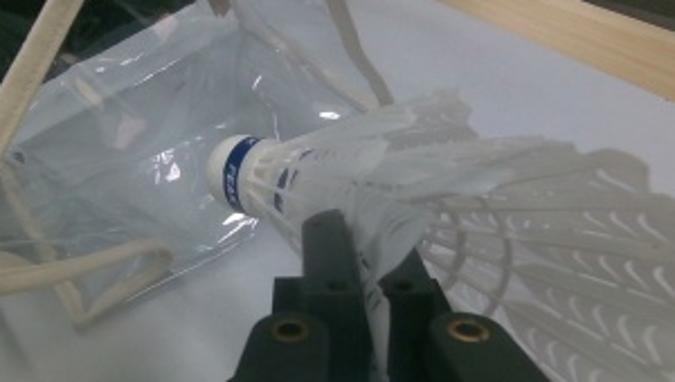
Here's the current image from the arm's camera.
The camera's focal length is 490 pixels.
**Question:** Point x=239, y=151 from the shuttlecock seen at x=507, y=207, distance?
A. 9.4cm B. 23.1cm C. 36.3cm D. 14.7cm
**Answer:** A. 9.4cm

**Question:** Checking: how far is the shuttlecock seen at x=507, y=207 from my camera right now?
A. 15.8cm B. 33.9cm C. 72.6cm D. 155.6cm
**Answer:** A. 15.8cm

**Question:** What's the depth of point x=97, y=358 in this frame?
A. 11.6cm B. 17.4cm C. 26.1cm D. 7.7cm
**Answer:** C. 26.1cm

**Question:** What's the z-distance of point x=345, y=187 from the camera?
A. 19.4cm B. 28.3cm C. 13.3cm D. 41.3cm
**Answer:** C. 13.3cm

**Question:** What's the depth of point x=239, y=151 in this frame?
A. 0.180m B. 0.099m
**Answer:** A. 0.180m

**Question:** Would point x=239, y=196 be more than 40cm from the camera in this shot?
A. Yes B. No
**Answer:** B. No

